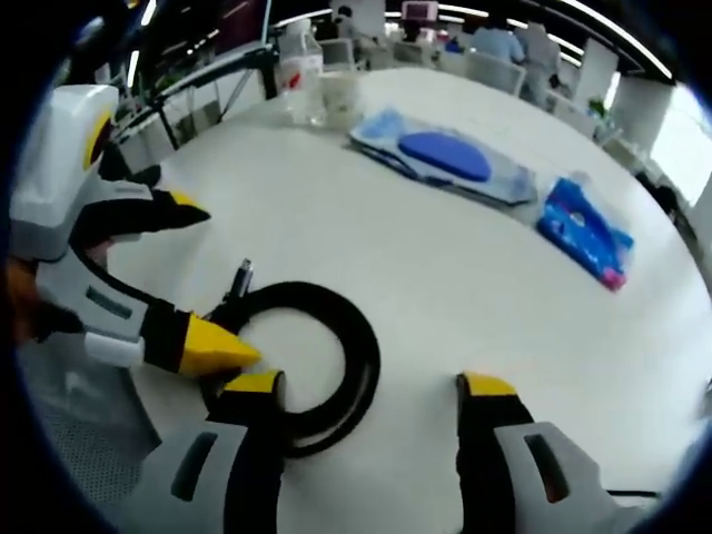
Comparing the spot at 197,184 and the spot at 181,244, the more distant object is the spot at 197,184.
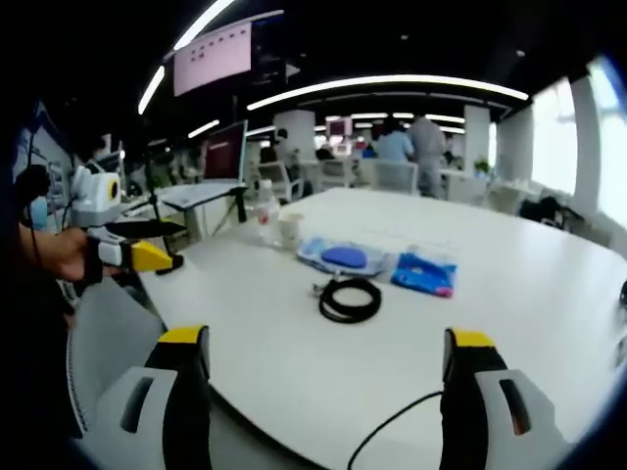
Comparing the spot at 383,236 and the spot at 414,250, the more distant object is the spot at 383,236.
